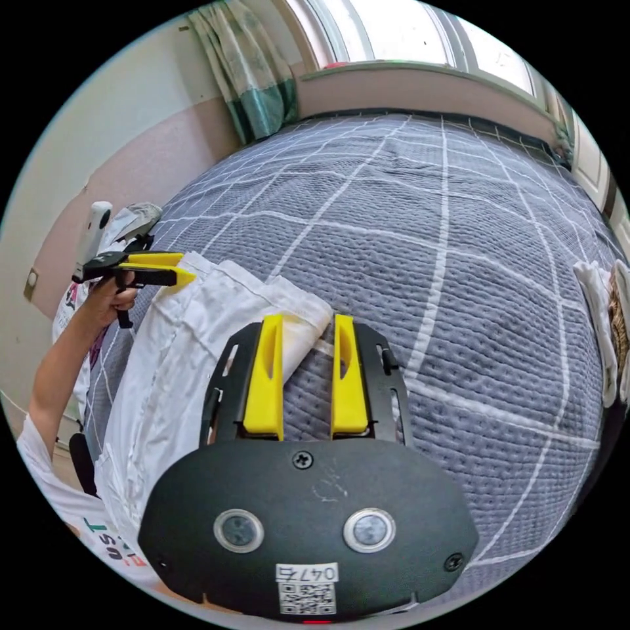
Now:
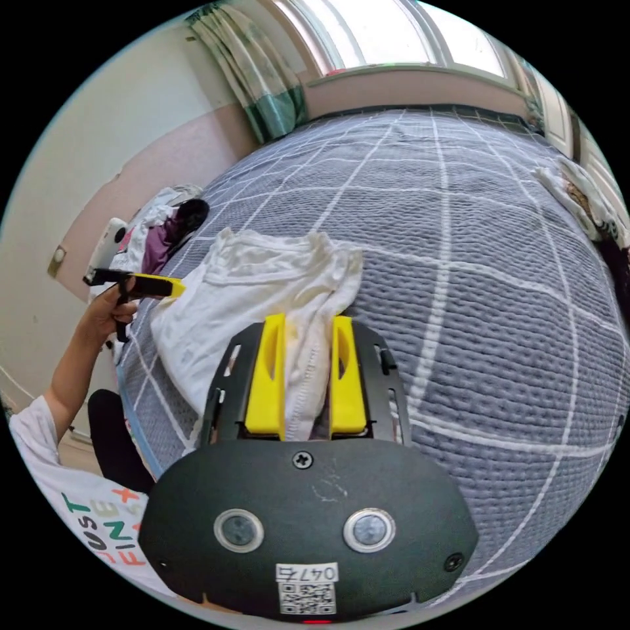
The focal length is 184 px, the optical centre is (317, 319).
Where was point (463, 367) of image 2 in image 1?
moved
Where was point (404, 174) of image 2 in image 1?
[354, 288]
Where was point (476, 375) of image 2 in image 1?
moved
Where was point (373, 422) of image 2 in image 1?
on the gripper
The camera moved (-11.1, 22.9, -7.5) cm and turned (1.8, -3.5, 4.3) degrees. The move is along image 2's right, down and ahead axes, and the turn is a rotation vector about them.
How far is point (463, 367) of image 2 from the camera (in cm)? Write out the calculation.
Same point in image 1: it moved, so can't triangulate
Depth by eye ≈ 11.0 cm
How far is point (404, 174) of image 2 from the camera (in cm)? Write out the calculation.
Same point in image 1: (354, 288)
Lens distortion: too large to triangulate
Depth by eye ≈ 24.4 cm
